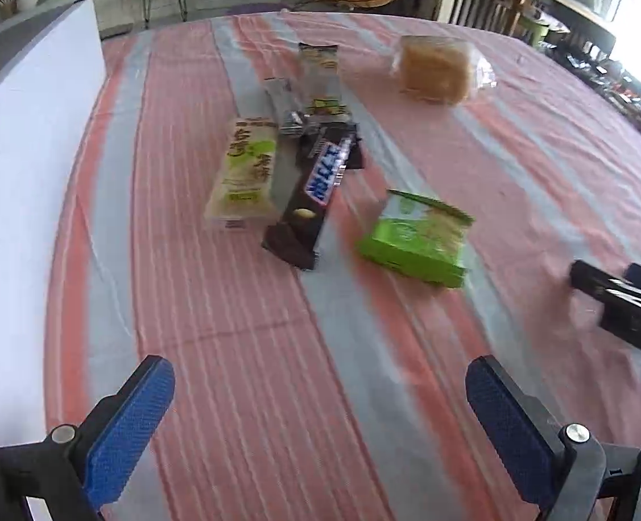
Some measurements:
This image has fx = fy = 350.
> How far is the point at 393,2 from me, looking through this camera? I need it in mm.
2007 millimetres
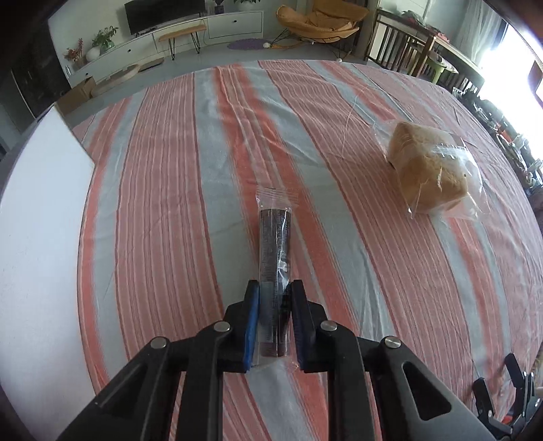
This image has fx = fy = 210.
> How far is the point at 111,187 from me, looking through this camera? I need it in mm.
154 millimetres
